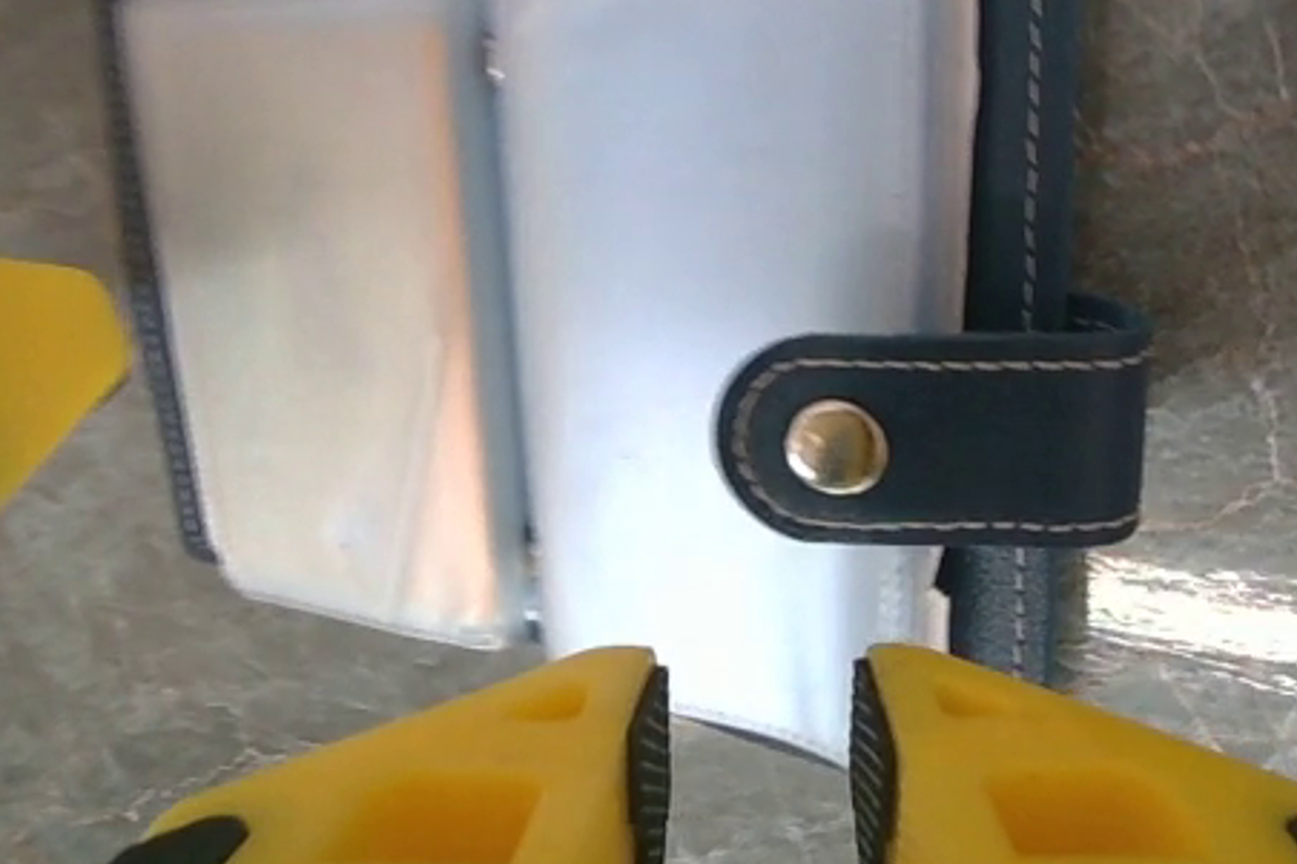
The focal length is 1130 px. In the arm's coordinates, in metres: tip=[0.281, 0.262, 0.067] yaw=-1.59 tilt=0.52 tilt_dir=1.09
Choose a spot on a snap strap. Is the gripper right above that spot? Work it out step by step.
Snap strap: pixel (934, 440)
Where the gripper would land: (904, 530)
Gap right in the picture ≈ 0.007 m
Gap up in the picture ≈ 0.016 m
Picture right, in the arm's axes = (cos(yaw), sin(yaw)) = (cos(-1.59), sin(-1.59)) = (-0.019, -1.000)
Picture up, in the arm's axes = (-sin(yaw), cos(yaw)) = (1.000, -0.019)
Move = gap right × picture right + gap up × picture up = 0.007 × (-0.019, -1.000) + 0.016 × (1.000, -0.019) = (0.016, -0.007) m
Target = tip + move = (0.281, 0.262) + (0.016, -0.007) = (0.297, 0.255) m
Distance to move = √(0.016² + (-0.007)²) = 0.017 m
Lined up (within 0.02 m)? 0.017 < 0.02, so yes
